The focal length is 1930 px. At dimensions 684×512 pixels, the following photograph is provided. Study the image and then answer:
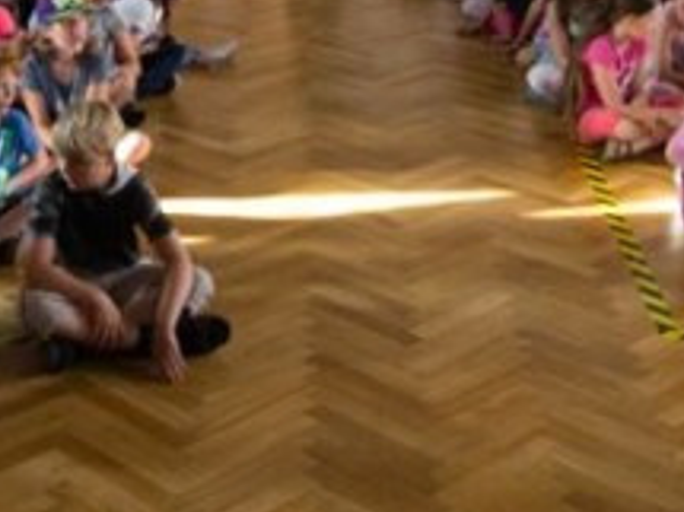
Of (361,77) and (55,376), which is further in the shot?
(361,77)

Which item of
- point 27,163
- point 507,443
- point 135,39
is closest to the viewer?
point 507,443

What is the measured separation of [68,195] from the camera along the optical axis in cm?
533

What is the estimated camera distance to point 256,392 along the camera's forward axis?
5124 mm

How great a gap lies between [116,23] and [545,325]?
2.58 m

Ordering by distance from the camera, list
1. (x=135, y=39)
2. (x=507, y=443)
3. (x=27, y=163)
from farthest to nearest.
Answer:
(x=135, y=39)
(x=27, y=163)
(x=507, y=443)

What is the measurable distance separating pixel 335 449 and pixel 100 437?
0.59m

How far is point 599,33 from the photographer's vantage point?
7.45 metres

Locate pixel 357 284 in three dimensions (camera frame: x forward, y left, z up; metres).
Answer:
(5.94, -0.05, -0.09)

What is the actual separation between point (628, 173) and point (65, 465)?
3112 mm

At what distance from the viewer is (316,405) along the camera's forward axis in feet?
16.6

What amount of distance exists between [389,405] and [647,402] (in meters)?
0.68

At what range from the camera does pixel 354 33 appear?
932cm

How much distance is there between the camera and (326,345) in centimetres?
546

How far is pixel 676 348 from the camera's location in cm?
548

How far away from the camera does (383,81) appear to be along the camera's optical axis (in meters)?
8.42

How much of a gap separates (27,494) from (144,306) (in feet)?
2.96

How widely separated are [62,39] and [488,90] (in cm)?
224

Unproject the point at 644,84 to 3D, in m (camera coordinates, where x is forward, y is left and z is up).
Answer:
(7.41, -1.16, 0.66)

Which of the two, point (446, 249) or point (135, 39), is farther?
point (135, 39)

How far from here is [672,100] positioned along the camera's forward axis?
7391 millimetres

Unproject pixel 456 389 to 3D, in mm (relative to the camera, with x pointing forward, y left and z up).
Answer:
(5166, -305, -355)

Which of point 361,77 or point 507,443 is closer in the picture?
point 507,443
